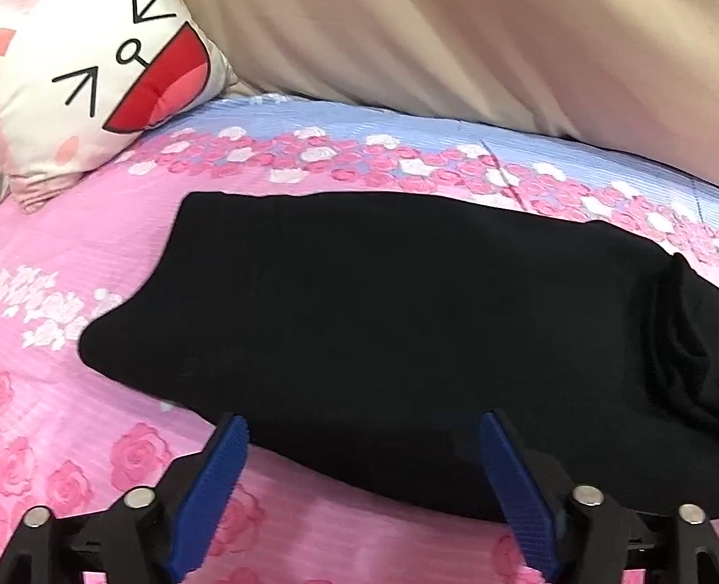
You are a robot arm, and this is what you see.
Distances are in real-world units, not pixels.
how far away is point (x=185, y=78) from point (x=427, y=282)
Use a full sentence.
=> The straight-line distance between point (x=427, y=282) and point (x=185, y=78) is 46.7 cm.
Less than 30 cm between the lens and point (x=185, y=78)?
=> No
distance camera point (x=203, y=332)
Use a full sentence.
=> The camera is separated from point (x=203, y=332) by 20.5 cm.
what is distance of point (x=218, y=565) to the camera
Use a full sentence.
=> In this image, the depth of point (x=218, y=565) is roughly 13.2 cm.
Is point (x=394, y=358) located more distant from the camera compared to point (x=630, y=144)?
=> No
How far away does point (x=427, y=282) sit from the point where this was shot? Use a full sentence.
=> In this image, the depth of point (x=427, y=282) is roughly 23.6 cm.
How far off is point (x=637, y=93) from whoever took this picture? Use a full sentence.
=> The z-distance from the camera to point (x=637, y=93) is 31.3 cm.
